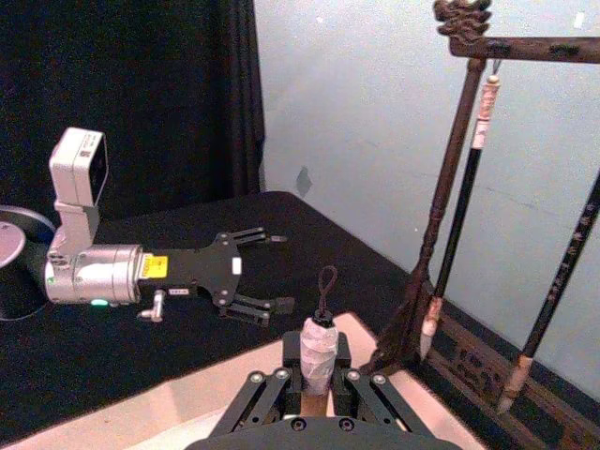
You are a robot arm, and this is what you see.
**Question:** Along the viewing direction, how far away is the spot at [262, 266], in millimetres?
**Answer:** 613 millimetres

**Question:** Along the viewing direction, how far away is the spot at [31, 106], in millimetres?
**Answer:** 697 millimetres

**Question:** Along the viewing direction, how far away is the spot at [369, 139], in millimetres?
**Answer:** 618 millimetres

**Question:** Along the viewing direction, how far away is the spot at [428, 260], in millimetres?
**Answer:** 346 millimetres

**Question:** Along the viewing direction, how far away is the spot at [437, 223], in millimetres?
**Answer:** 327 millimetres

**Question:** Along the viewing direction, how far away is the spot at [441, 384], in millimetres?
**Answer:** 402 millimetres

